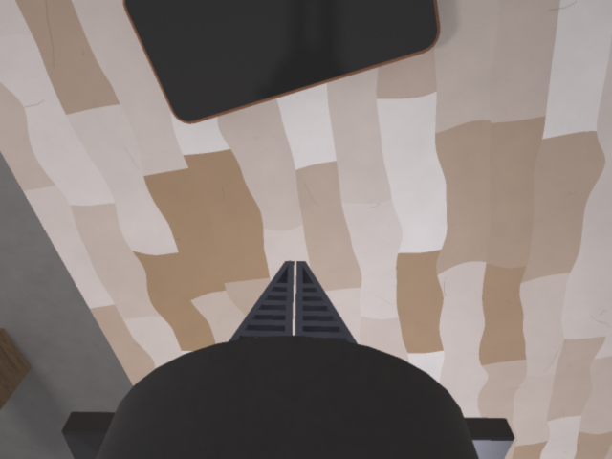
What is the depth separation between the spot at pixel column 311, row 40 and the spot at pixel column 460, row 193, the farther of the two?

5.3 cm

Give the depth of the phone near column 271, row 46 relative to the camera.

22.8 cm

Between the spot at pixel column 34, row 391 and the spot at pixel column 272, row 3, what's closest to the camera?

the spot at pixel column 272, row 3

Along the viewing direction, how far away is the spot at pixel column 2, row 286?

123.2 cm

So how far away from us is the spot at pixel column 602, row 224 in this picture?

28.9 cm

